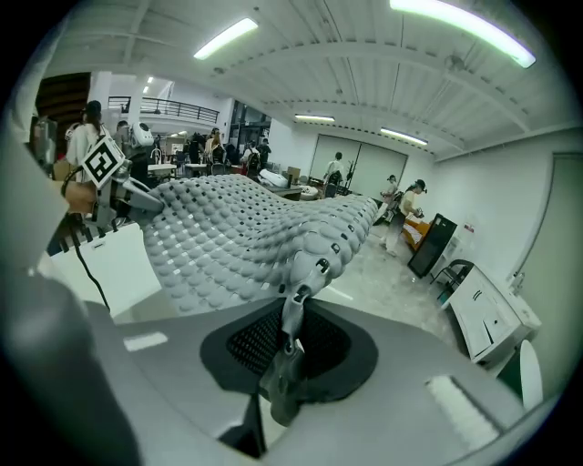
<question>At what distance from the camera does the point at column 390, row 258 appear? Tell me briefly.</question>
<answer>About 2.12 metres from the camera.</answer>
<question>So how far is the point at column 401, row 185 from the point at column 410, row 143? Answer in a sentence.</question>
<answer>My estimate is 1.43 metres.</answer>
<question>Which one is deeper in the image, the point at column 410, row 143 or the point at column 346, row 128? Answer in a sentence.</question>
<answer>The point at column 346, row 128 is the farther one.</answer>
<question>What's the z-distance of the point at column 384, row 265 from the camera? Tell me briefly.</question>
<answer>Estimated at 1.90 metres.</answer>
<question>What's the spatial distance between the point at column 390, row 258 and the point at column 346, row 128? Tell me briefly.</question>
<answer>Estimated: 4.43 metres.</answer>
